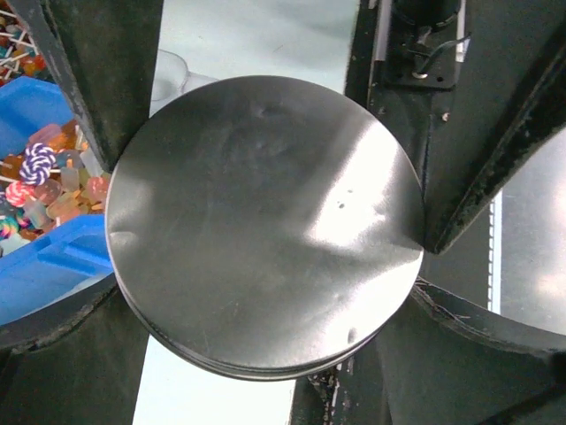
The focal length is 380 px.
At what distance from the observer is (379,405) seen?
1.020 feet

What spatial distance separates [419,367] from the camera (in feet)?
0.307

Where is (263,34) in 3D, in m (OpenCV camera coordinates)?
(-0.022, -0.206, 0.437)

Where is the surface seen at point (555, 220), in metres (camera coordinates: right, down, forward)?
(0.244, 0.007, 0.345)

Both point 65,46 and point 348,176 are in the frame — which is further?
point 348,176

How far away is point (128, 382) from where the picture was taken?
0.333 feet

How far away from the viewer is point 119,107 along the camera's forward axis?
0.312ft

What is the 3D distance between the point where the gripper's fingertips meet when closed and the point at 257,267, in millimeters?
60

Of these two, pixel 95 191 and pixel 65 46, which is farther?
pixel 95 191

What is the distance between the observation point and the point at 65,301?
0.093 m

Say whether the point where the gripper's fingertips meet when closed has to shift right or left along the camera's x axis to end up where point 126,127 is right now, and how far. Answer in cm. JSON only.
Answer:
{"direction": "left", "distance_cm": 3.5}

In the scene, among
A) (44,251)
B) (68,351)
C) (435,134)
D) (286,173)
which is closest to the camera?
(68,351)

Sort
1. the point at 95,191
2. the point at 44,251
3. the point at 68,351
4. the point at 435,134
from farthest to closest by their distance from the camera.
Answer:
the point at 435,134
the point at 95,191
the point at 44,251
the point at 68,351

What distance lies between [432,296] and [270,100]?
69 millimetres

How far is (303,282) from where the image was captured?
89 mm

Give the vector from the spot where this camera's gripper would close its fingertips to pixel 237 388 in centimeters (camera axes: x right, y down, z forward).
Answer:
(-3.2, 13.3, 17.6)

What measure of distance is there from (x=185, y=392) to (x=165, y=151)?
29.1 cm

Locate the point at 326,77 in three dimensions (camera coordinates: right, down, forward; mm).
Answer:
(47, -146, 414)

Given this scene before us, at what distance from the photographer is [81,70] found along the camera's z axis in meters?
0.079

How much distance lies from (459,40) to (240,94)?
0.382m

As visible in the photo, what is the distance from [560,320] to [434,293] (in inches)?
11.77

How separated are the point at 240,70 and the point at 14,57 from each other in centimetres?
26.9

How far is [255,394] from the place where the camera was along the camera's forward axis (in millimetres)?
323

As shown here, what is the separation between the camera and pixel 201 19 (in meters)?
0.451

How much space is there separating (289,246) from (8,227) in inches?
13.57

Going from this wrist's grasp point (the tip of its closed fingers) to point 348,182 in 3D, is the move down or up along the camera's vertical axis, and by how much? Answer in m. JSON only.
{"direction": "up", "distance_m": 0.026}

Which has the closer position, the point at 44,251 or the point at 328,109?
the point at 328,109
